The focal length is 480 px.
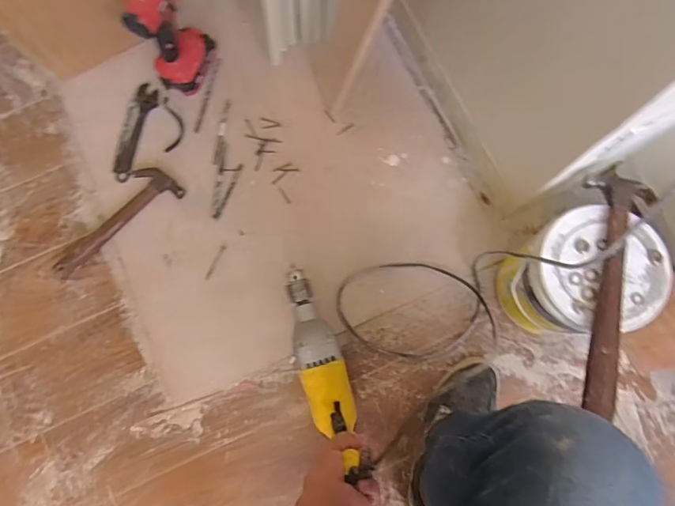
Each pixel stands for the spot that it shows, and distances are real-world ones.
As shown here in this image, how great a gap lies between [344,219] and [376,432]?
37.2 cm

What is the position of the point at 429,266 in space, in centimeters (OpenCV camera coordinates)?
(16.3, 2.5, 84.8)

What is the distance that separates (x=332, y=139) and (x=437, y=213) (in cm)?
24.0

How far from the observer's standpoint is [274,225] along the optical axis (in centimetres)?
86.6

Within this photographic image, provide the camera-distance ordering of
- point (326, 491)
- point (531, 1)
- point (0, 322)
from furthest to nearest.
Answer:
point (0, 322) > point (531, 1) > point (326, 491)

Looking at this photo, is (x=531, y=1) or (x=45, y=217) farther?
(x=45, y=217)

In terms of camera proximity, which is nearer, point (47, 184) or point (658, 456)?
point (658, 456)

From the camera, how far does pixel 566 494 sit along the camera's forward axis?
332 mm

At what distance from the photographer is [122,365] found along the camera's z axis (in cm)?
82.0

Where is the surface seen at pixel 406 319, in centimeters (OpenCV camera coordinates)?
(12.1, 11.5, 83.6)

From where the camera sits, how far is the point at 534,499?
0.34 metres

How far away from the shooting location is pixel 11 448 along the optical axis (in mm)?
795

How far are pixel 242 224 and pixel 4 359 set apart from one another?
472 mm

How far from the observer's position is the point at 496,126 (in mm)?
846

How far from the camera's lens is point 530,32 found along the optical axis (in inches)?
29.86

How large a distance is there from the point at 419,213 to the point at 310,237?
203 mm

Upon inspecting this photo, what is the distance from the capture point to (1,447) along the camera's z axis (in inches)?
31.26

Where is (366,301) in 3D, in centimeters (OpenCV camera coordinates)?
(5.0, 8.5, 83.6)

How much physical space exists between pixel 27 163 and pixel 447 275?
2.658ft

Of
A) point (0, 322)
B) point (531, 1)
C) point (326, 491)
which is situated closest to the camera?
point (326, 491)

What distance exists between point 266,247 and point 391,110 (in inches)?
13.71

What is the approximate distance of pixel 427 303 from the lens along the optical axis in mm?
838

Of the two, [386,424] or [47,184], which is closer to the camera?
[386,424]
